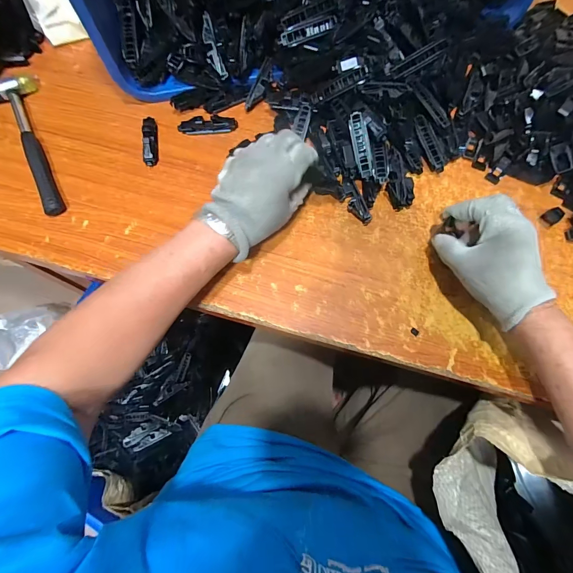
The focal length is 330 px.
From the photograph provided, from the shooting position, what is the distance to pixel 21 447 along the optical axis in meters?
0.198

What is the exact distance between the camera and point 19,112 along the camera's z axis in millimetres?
473

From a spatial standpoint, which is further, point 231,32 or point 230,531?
point 231,32

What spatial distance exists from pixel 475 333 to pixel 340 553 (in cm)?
25.9

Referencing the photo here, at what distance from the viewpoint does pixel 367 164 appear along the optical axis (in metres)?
0.410

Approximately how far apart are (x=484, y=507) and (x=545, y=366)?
0.187 m

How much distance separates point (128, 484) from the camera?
638mm

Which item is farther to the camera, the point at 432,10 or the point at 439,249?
the point at 432,10

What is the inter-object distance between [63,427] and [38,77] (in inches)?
21.52

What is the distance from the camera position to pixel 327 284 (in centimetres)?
39.3

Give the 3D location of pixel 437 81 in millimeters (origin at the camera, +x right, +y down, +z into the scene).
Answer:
(203, -275, 439)

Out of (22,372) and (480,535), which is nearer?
(22,372)

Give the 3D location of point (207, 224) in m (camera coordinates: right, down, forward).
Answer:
(-0.082, -0.063, 0.337)

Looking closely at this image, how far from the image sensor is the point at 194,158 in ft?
1.491

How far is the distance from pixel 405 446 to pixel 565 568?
334 millimetres

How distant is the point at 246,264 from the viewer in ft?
1.322

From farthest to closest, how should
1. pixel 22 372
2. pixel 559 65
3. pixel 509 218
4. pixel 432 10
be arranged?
1. pixel 432 10
2. pixel 559 65
3. pixel 509 218
4. pixel 22 372

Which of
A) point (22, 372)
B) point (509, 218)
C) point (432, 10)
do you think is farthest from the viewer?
point (432, 10)

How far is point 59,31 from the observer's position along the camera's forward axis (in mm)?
505

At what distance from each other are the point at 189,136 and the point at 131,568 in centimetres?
46.8

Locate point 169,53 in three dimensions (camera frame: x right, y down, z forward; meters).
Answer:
(-0.161, -0.319, 0.450)

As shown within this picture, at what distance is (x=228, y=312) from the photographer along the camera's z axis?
0.385 m

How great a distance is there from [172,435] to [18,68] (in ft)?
2.254
